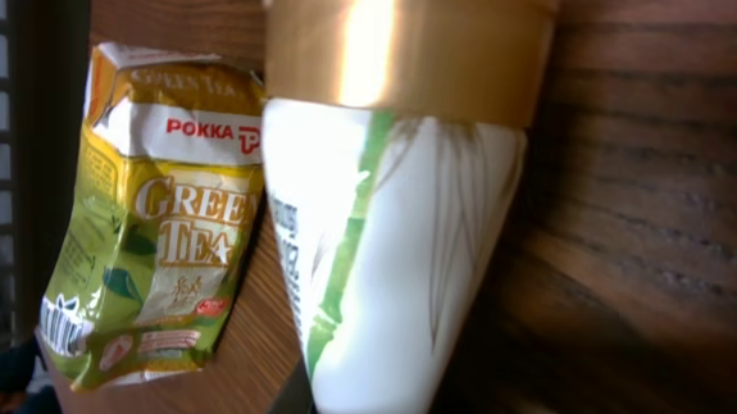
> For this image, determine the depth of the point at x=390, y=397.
2.7 in
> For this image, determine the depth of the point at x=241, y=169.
5.6 in
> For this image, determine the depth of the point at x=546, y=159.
3.5 in
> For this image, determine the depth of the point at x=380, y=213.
2.5 in
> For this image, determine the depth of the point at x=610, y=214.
3.2 in
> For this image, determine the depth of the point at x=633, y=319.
3.1 in
